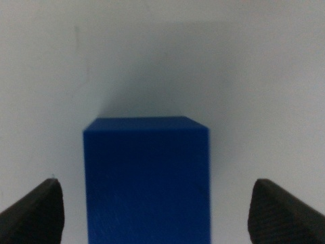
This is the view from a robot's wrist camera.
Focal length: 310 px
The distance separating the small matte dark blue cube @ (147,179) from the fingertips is 12 millimeters.
